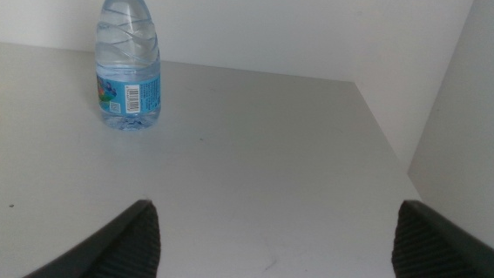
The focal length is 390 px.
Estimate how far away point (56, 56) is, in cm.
61.6
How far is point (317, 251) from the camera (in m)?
0.316
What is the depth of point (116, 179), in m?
0.367
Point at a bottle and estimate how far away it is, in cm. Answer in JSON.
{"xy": [128, 52], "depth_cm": 40.4}
